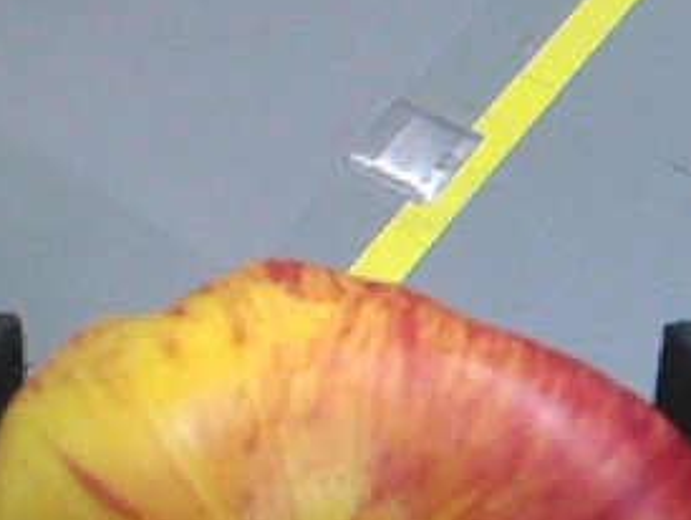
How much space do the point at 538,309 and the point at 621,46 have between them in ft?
1.214

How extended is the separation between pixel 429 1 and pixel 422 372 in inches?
58.04

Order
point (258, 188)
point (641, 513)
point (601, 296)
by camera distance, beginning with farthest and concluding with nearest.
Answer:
point (258, 188) > point (601, 296) > point (641, 513)

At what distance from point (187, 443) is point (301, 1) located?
1.512 m

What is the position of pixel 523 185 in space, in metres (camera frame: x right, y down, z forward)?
(0.194, -0.081, 1.356)

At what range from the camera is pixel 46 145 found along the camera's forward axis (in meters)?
1.492

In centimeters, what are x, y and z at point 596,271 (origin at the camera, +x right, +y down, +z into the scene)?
(25.6, 1.1, 128.4)

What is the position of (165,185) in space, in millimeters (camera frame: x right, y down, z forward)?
(-206, -85, 1430)

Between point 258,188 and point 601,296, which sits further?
point 258,188

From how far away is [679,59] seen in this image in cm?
142.0

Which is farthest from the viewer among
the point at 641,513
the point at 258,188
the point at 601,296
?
the point at 258,188

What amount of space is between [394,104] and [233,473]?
1368mm

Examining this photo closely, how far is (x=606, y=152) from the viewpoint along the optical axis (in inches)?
53.73

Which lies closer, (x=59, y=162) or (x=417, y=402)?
(x=417, y=402)

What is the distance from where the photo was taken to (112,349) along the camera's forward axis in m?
0.101

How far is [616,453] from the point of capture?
96 millimetres

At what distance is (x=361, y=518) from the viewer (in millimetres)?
98

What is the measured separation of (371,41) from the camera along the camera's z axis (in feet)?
4.959

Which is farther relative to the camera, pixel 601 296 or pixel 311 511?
pixel 601 296

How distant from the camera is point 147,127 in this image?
1487 millimetres

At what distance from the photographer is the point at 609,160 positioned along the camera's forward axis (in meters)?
1.358

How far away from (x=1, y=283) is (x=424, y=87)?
528 millimetres
